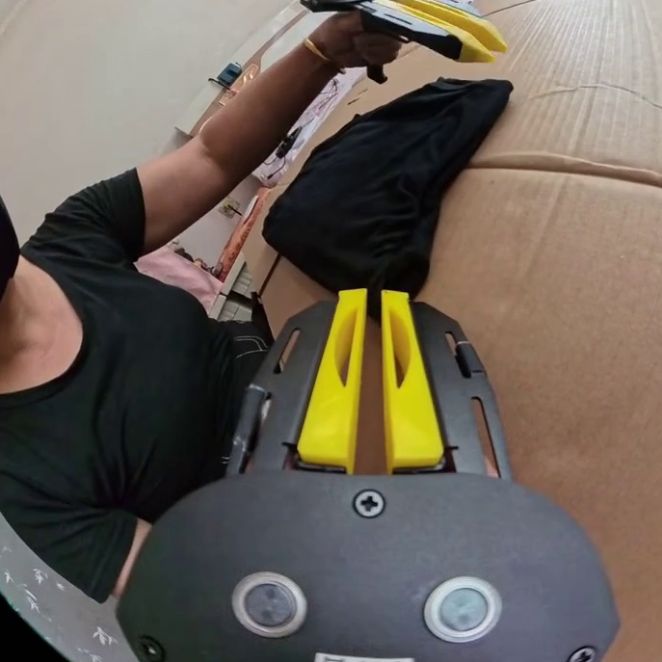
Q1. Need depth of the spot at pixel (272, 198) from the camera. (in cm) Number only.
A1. 102.7

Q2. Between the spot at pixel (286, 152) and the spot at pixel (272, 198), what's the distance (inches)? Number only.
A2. 20.3

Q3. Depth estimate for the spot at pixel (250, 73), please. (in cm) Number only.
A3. 135.0

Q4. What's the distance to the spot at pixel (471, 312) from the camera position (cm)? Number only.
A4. 18.6

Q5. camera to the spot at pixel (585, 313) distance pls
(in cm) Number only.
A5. 11.6

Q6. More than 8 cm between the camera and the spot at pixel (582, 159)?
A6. yes

